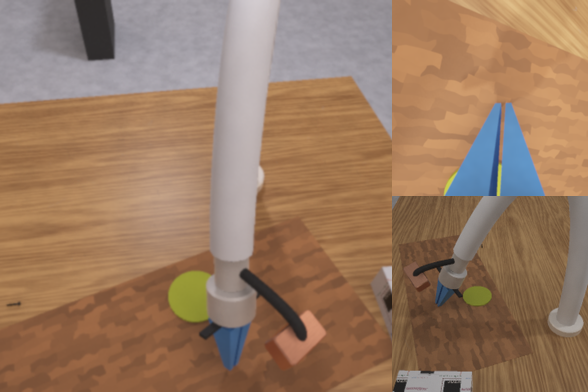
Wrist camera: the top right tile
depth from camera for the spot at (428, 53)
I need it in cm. 12.6 centimetres
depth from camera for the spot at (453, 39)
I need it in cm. 12.5 centimetres
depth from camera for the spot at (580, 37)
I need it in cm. 14.0 centimetres
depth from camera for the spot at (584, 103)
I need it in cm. 16.4 centimetres
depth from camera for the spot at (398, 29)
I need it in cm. 11.9 centimetres
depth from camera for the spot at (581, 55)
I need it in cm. 14.6 centimetres
